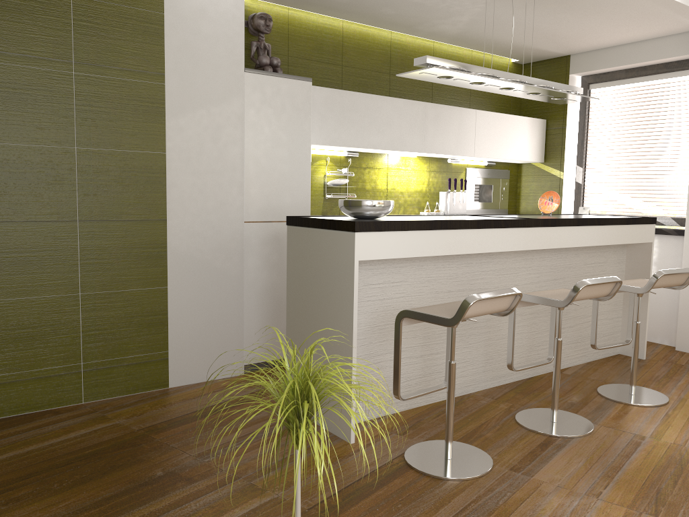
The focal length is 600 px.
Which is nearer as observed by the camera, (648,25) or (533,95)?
(533,95)

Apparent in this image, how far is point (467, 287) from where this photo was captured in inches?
148

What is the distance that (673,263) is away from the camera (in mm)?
5167

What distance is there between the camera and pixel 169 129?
369cm

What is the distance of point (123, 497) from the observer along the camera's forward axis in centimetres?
247

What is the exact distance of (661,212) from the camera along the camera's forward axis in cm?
542

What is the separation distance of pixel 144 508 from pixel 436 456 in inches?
52.7

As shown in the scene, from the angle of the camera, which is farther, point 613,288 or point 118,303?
point 118,303

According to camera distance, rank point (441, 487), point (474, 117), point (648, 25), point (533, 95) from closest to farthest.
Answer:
point (441, 487) → point (533, 95) → point (648, 25) → point (474, 117)

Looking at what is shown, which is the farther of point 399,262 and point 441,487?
point 399,262

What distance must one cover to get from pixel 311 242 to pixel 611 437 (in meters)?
1.92

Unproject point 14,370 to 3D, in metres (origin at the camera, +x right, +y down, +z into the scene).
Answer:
(-1.83, 0.62, 3.31)

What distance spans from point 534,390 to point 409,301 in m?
1.17

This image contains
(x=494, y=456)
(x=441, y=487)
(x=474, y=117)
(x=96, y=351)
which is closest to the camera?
(x=441, y=487)

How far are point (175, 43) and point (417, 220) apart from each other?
1.87 m

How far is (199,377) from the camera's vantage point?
3972 mm

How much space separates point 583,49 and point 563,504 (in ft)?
14.9

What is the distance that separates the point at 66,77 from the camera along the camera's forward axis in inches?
131

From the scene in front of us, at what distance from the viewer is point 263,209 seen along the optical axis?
4.13 m

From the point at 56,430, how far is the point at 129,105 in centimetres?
187

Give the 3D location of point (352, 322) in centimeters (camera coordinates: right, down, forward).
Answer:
(4, 32, 298)

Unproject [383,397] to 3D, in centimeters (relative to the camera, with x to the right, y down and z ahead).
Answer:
(23, 80, 342)

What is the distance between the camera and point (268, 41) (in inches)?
179
